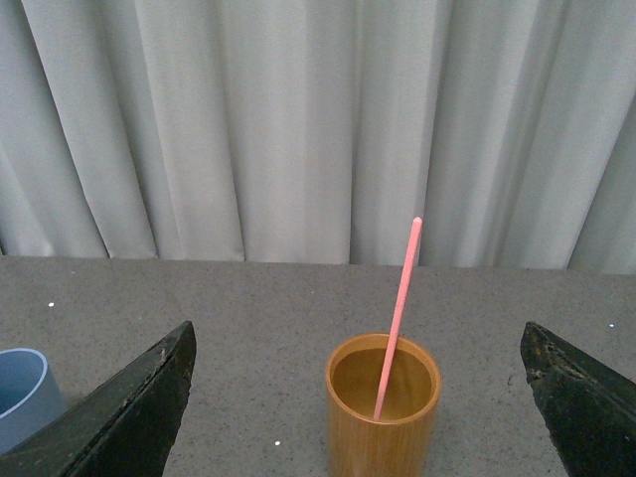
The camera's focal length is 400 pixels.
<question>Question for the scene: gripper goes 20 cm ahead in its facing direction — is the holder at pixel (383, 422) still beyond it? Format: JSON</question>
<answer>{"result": false}</answer>
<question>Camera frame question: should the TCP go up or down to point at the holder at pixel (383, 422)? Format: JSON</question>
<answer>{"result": "down"}</answer>
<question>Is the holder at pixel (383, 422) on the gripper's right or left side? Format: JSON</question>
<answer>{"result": "right"}</answer>
